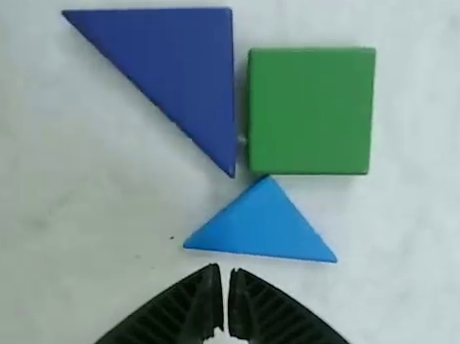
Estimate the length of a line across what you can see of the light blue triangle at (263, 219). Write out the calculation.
Real size ≈ 2.4 cm
Edges: (260, 254), (267, 177)
Size in the image = √((267 - 260)² + (254 - 177)²) = 77 px
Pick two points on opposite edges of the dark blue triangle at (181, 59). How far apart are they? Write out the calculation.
Real size ≈ 3.4 cm
Edges: (147, 95), (230, 9)
Size in the image = √((230 - 147)² + (95 - 9)²) = 120 px
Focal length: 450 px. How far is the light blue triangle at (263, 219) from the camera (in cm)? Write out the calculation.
Depth = focal length × real size / size in the image = 450 × 2.4 / 77 = 14.0 cm
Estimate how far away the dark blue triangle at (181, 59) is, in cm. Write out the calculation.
Depth = focal length × real size / size in the image = 450 × 3.4 / 120 = 12.8 cm
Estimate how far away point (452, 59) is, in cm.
13.3
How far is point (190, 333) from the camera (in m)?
0.10
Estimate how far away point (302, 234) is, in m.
0.14
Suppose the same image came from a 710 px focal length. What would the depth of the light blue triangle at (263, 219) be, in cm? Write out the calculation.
Depth = focal length × real size / size in the image = 710 × 2.4 / 77 = 22.1 cm
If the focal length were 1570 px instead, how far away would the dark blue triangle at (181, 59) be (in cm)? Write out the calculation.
Depth = focal length × real size / size in the image = 1570 × 3.4 / 120 = 44.5 cm
